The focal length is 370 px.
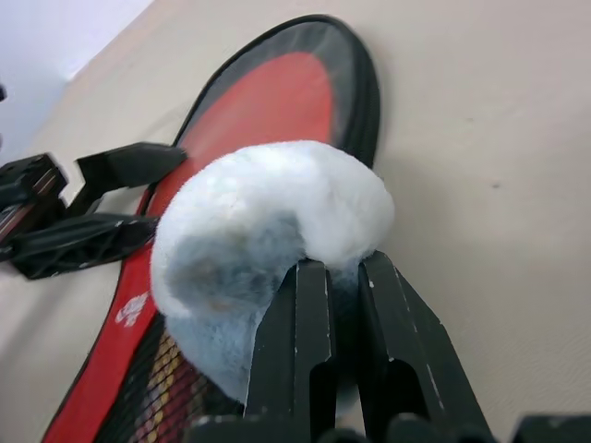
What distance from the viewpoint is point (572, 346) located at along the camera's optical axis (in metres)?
0.091

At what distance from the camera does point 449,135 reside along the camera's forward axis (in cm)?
13.8

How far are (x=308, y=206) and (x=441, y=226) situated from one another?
63 millimetres

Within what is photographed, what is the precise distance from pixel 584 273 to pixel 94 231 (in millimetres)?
199

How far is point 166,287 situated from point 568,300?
105 mm

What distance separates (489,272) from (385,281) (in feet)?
0.175

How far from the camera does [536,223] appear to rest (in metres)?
0.108

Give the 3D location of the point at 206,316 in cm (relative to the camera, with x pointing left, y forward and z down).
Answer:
(2.1, 9.1, 2.4)

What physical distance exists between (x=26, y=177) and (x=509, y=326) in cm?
22.9

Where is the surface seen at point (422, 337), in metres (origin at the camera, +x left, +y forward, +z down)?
(-0.023, 0.064, 0.020)

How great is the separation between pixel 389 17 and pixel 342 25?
2.5 cm

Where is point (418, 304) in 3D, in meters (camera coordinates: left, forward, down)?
(-0.025, 0.070, 0.016)

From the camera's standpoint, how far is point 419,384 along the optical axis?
0.187 feet

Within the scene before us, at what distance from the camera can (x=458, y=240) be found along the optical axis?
0.388 feet

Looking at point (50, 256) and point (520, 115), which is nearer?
point (520, 115)

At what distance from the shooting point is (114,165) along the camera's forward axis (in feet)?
0.786

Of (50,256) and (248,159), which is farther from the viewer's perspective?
(50,256)

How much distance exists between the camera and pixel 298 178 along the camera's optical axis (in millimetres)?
84

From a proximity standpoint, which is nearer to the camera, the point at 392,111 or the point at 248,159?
the point at 248,159

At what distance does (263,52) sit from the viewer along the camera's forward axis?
0.786 feet

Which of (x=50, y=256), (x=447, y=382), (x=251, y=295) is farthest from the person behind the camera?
(x=50, y=256)

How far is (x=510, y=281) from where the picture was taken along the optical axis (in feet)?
0.344

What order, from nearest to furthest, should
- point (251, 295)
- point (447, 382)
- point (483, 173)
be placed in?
point (447, 382) < point (251, 295) < point (483, 173)
